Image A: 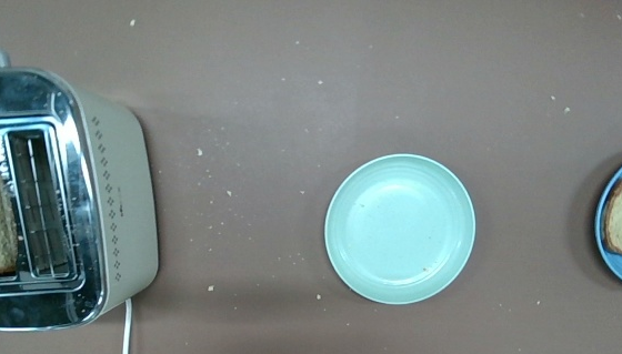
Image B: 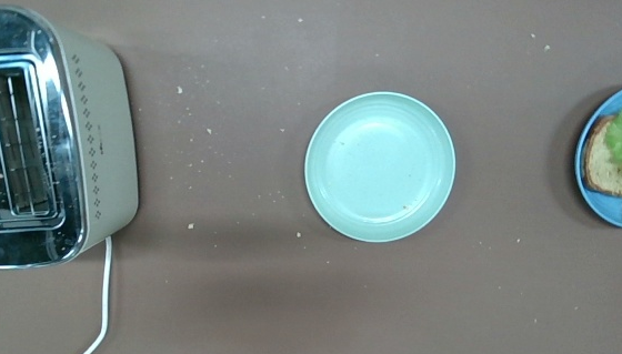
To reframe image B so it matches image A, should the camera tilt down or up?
Up.

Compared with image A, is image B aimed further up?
No.

